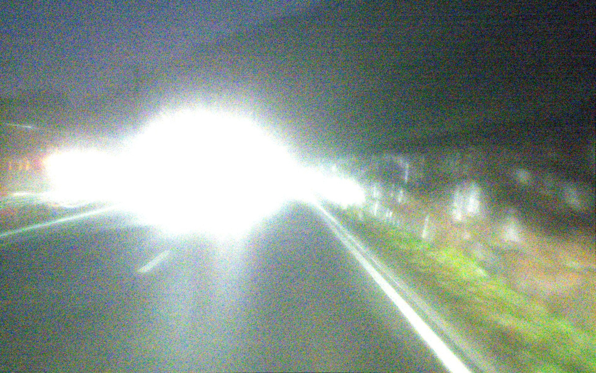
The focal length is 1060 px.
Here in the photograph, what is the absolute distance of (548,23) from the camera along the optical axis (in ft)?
99.7

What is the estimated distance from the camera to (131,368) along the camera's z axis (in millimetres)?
8135

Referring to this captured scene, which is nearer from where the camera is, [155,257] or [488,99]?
[155,257]

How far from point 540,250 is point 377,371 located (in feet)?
11.5

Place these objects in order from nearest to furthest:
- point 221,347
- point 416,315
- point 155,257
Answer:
point 221,347, point 416,315, point 155,257

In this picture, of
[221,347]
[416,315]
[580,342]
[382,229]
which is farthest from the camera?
[382,229]

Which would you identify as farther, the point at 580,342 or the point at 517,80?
the point at 517,80

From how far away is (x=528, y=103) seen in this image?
98.0 ft

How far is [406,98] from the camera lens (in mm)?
61197

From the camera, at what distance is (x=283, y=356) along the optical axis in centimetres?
899

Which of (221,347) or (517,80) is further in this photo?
(517,80)

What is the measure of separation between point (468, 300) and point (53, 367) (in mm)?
5042

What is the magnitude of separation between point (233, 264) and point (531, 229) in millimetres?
6748

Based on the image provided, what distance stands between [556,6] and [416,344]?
22.2 m

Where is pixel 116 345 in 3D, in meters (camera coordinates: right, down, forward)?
(-1.53, 1.38, 9.10)

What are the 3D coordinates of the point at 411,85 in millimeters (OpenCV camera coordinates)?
(6620, -5526, 60918)

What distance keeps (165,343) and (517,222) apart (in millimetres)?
4721

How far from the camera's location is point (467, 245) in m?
15.1

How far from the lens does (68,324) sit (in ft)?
33.3

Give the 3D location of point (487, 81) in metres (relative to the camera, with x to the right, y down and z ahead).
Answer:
(7.45, -3.90, 41.30)

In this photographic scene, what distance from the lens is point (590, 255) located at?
9.04 meters

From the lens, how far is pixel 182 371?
7.93 metres

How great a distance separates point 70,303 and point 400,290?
410cm
